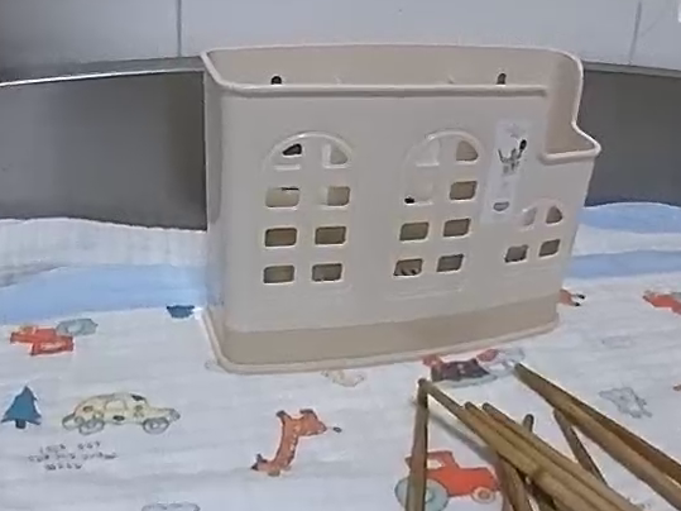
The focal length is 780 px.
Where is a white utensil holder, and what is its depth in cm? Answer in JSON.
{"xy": [391, 195], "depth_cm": 33.2}
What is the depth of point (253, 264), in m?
0.346
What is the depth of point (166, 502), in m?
0.303
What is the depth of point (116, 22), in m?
0.418
